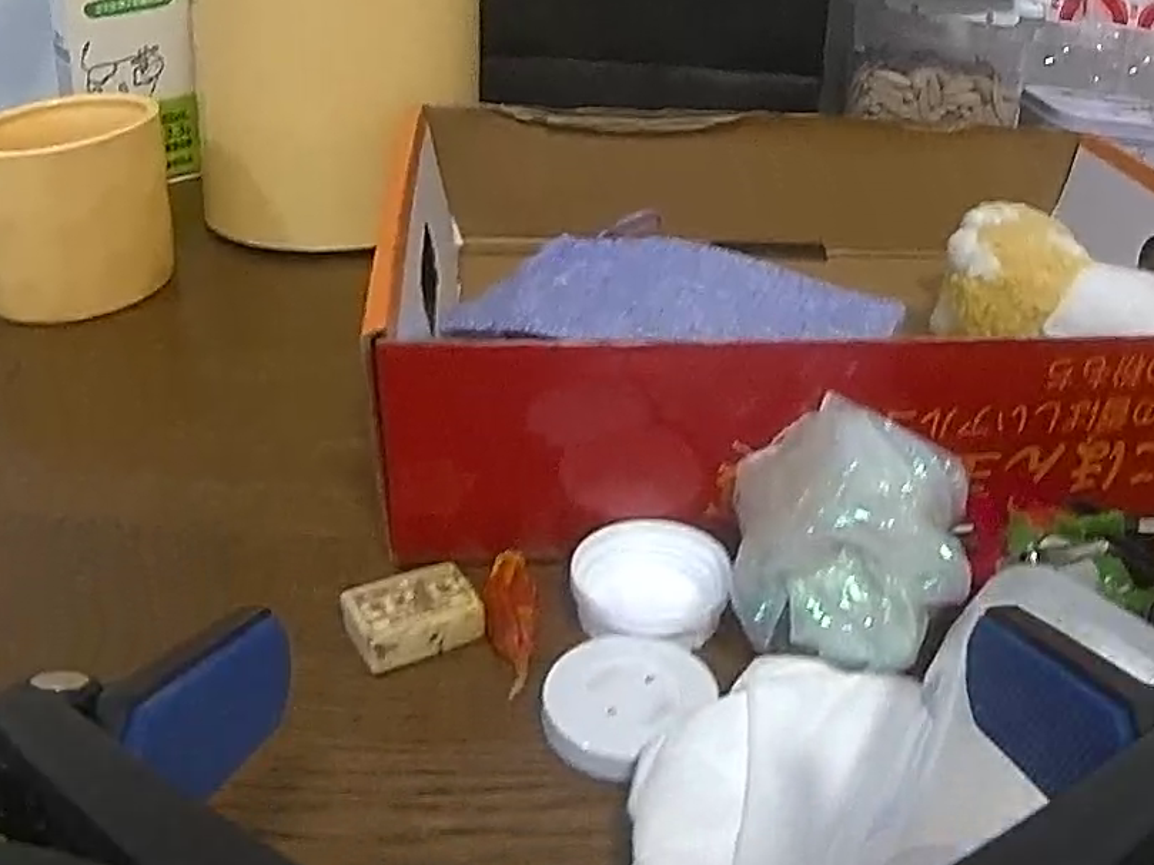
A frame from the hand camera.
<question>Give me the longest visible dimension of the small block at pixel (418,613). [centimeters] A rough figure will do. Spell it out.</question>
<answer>three centimetres</answer>
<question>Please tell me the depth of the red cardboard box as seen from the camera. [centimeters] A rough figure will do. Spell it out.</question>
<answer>twenty-seven centimetres</answer>
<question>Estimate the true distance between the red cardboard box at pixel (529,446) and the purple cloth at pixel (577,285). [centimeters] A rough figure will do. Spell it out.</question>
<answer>eleven centimetres</answer>
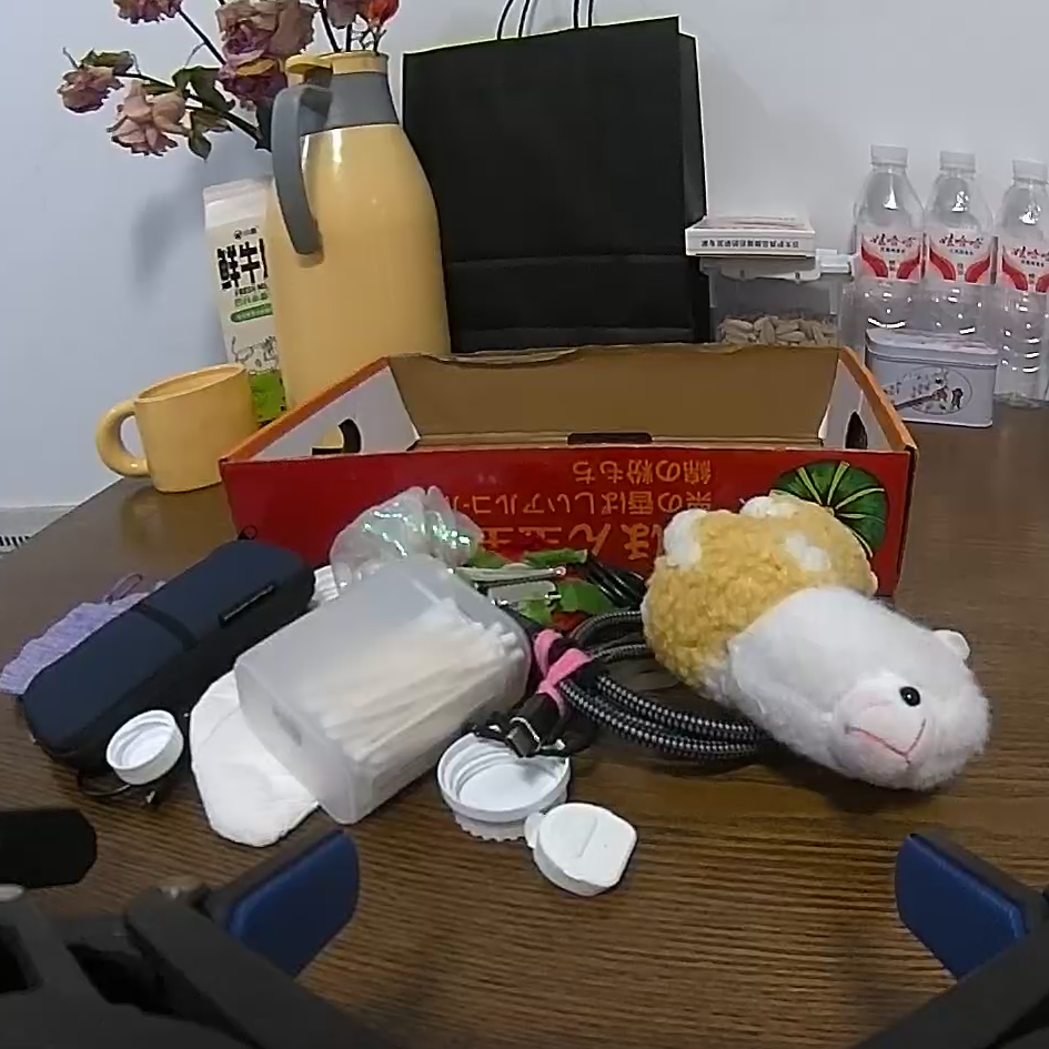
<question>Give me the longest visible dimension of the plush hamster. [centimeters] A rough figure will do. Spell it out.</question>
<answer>twelve centimetres</answer>
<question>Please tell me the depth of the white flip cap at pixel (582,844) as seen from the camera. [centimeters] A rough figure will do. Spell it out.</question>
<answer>twenty-three centimetres</answer>
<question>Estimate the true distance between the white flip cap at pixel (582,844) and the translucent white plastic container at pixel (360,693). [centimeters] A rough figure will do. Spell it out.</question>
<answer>eight centimetres</answer>
